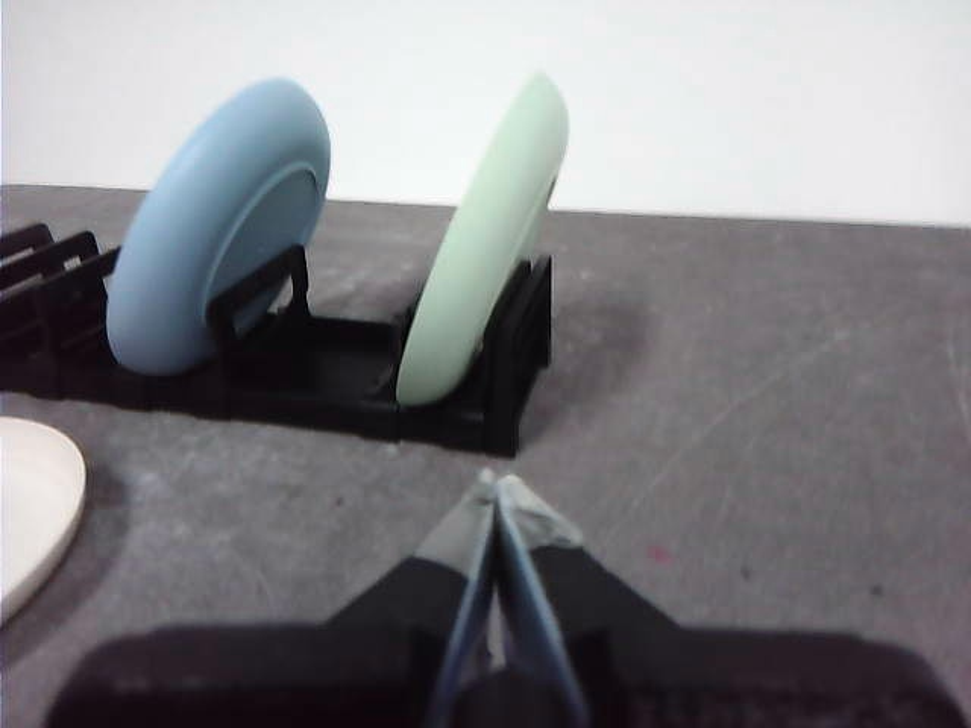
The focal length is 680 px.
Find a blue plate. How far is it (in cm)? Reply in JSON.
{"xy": [213, 228], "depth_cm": 34.8}
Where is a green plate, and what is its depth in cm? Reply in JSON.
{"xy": [487, 228], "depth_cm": 29.7}
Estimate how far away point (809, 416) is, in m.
0.41
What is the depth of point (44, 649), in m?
0.28
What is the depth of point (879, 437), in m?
0.39
